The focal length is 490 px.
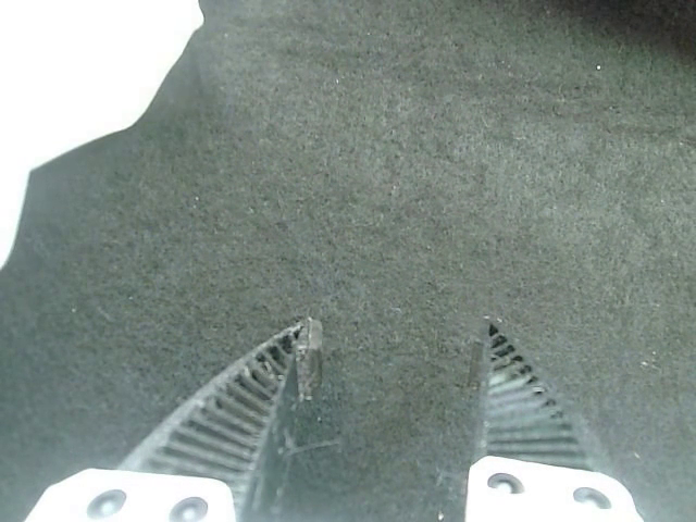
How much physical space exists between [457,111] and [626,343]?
0.09m

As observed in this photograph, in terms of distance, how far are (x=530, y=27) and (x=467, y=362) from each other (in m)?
0.11

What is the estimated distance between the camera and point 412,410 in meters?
0.14

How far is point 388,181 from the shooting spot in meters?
0.15

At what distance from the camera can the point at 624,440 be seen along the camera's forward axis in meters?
0.14

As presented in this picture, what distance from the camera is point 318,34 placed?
159 millimetres

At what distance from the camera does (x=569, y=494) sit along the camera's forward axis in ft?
0.25

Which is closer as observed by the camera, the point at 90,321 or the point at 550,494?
the point at 550,494

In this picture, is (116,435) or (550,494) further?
(116,435)

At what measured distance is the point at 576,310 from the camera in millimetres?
144

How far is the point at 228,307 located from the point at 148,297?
0.02m

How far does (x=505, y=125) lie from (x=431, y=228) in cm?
4.2

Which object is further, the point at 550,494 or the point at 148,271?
the point at 148,271

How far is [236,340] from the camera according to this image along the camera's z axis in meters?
0.14

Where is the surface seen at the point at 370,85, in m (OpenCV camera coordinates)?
(0.009, -0.053, 0.156)

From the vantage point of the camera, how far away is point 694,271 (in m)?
0.15

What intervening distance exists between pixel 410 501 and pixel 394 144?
0.10 metres

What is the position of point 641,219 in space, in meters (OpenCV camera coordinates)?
(0.091, -0.011, 0.151)

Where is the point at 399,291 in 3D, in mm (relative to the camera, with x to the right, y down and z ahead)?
(17, 11, 143)

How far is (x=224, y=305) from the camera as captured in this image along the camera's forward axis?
0.14 meters

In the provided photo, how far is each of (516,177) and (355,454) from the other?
0.09 m
